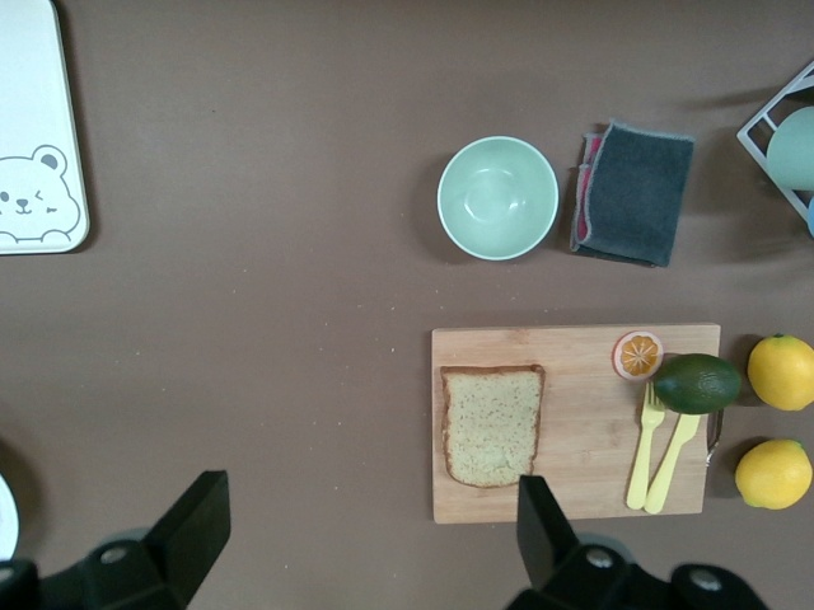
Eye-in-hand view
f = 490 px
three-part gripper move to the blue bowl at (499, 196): right: 11 centimeters, then up: 13 centimeters, then forward: 38 centimeters
